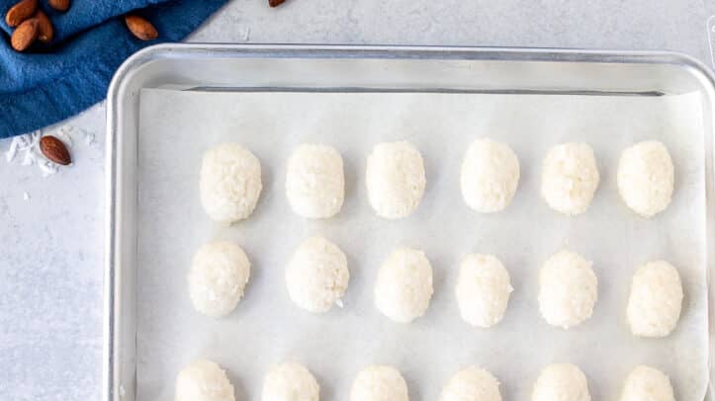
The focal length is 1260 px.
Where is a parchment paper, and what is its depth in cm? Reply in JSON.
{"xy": [444, 323], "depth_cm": 68.8}
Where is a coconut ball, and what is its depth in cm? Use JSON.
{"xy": [229, 183], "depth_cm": 66.4}
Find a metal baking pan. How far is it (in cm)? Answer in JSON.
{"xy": [400, 79], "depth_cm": 68.8}
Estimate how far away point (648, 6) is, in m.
0.712
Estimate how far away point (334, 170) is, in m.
0.675
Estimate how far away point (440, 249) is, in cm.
69.0
